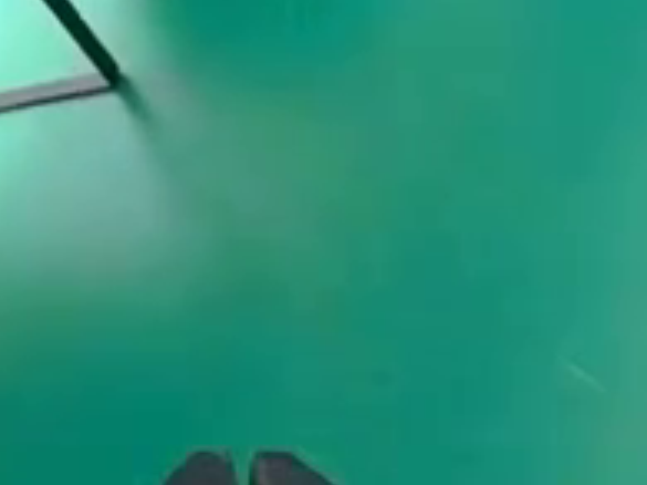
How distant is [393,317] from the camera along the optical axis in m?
0.321

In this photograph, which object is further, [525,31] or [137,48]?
[137,48]

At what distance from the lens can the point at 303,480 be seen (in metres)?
0.097

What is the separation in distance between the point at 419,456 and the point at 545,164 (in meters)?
0.102

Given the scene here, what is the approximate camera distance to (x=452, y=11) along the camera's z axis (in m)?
0.400

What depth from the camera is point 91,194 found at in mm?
420

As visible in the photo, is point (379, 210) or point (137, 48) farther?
point (137, 48)

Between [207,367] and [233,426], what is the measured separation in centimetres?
2.8

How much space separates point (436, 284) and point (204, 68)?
16.4 centimetres

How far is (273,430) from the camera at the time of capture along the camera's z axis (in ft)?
1.021

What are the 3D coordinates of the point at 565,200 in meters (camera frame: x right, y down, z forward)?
(0.067, -0.011, 0.325)

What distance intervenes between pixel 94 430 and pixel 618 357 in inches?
6.30

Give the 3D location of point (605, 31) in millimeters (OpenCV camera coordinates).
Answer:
(87, -66, 363)

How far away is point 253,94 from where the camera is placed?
16.40 inches

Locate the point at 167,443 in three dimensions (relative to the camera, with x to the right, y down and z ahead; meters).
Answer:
(-0.048, 0.062, 0.324)

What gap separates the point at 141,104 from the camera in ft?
1.452

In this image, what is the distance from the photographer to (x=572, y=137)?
1.115 feet

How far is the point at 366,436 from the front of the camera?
0.298m

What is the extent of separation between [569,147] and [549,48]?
4.7 centimetres

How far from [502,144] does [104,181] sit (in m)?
0.159
